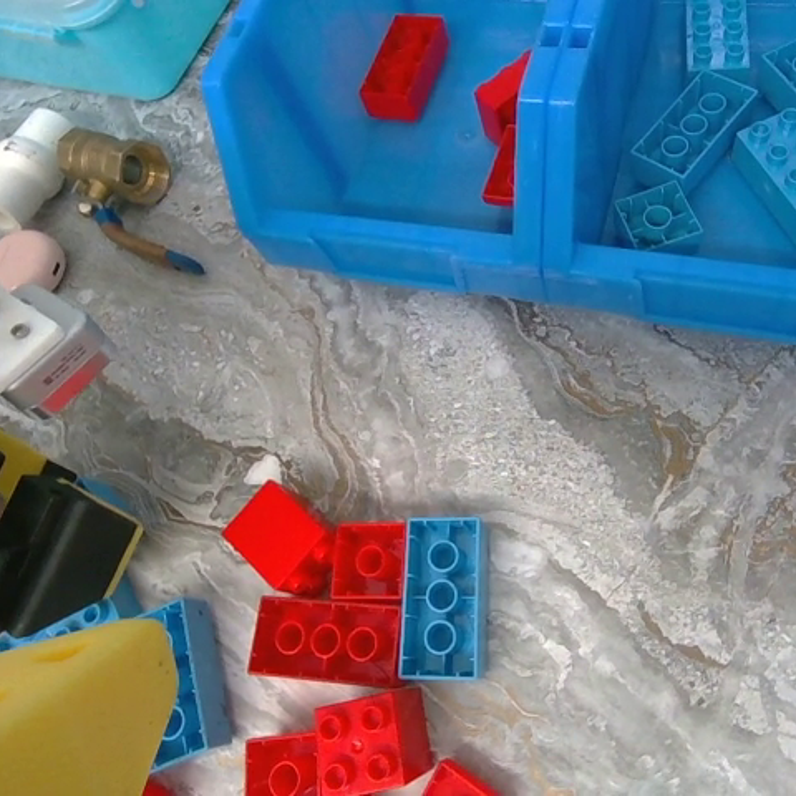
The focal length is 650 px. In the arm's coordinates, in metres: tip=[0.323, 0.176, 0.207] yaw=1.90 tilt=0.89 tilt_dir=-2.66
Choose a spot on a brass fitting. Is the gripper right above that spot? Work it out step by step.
Brass fitting: at (116, 166)
Going straight down, the gripper lands at: (579, 676)
Gap right in the image ≈ -0.244 m
Gap up in the image ≈ 0.280 m
Image right, in the arm's axes = (cos(yaw), sin(yaw)) = (cos(1.90), sin(1.90)) = (-0.323, 0.946)
Image up, in the arm's axes = (-sin(yaw), cos(yaw)) = (-0.946, -0.323)
Move = gap right × image right + gap up × image up = -0.244 × (-0.323, 0.946) + 0.280 × (-0.946, -0.323) = (-0.186, -0.321) m
Target = tip + move = (0.323, 0.176) + (-0.186, -0.321) = (0.137, -0.145) m
Length of the move = √((-0.186)² + (-0.321)²) = 0.371 m
Lined up (within 0.02 m)? 0.371 ≥ 0.02, so no
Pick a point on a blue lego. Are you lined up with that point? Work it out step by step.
Blue lego: at (443, 597)
Going straight down, the gripper lands at: (579, 676)
Gap right in the image ≈ -0.052 m
Gap up in the image ≈ 0.031 m
Image right, in the arm's axes = (cos(yaw), sin(yaw)) = (cos(1.90), sin(1.90)) = (-0.323, 0.946)
Image up, in the arm's axes = (-sin(yaw), cos(yaw)) = (-0.946, -0.323)
Move = gap right × image right + gap up × image up = -0.052 × (-0.323, 0.946) + 0.031 × (-0.946, -0.323) = (-0.013, -0.059) m
Target = tip + move = (0.323, 0.176) + (-0.013, -0.059) = (0.310, 0.117) m
Length of the move = √((-0.013)² + (-0.059)²) = 0.060 m
Lined up (within 0.02 m)? 0.060 ≥ 0.02, so no
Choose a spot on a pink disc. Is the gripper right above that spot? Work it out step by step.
Pink disc: at (27, 261)
Going straight down, the gripper lands at: (579, 676)
Gap right in the image ≈ -0.306 m
Gap up in the image ≈ 0.234 m
Image right, in the arm's axes = (cos(yaw), sin(yaw)) = (cos(1.90), sin(1.90)) = (-0.323, 0.946)
Image up, in the arm's axes = (-sin(yaw), cos(yaw)) = (-0.946, -0.323)
Move = gap right × image right + gap up × image up = -0.306 × (-0.323, 0.946) + 0.234 × (-0.946, -0.323) = (-0.123, -0.365) m
Target = tip + move = (0.323, 0.176) + (-0.123, -0.365) = (0.200, -0.189) m
Length of the move = √((-0.123)² + (-0.365)²) = 0.385 m
Lined up (within 0.02 m)? 0.385 ≥ 0.02, so no
